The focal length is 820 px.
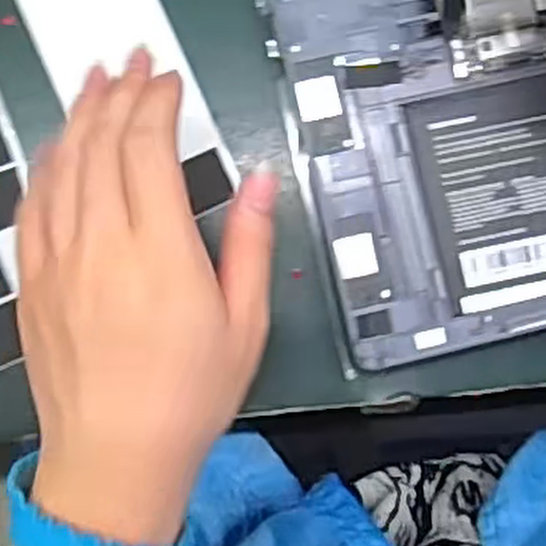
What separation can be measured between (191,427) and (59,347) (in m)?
0.052

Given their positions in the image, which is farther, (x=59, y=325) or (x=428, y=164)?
(x=428, y=164)

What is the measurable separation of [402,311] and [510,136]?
87 mm

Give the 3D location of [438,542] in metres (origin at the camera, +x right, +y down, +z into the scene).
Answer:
(0.072, 0.114, 0.373)

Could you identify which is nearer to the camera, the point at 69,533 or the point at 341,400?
the point at 69,533

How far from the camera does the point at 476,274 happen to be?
341 millimetres

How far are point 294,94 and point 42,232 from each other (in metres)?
0.116

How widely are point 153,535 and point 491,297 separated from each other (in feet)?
0.520

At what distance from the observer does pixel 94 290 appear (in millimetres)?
283

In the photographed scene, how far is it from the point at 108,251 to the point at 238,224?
0.049 m

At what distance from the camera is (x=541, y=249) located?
1.118 feet

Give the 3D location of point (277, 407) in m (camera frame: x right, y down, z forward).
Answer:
(0.002, 0.057, 0.370)

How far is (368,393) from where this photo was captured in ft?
1.198

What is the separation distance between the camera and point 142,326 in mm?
280

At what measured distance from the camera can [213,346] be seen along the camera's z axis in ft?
0.955

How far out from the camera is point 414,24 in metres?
0.341

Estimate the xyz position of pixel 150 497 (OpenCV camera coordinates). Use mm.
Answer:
(-40, 74, 291)

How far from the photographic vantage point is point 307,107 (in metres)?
0.338

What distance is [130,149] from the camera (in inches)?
11.05

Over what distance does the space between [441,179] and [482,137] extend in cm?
2.5

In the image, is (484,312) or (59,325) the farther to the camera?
(484,312)
